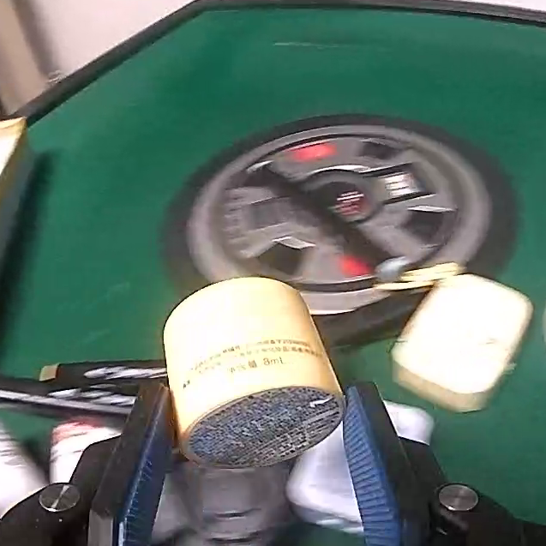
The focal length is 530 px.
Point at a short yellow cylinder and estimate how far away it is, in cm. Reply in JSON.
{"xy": [248, 363], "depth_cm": 10.8}
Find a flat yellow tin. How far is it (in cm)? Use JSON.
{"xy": [462, 337], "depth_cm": 21.3}
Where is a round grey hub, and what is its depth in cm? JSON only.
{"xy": [341, 202], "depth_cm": 32.3}
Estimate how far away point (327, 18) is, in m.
0.592
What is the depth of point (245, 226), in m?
0.324
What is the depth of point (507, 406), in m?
0.204
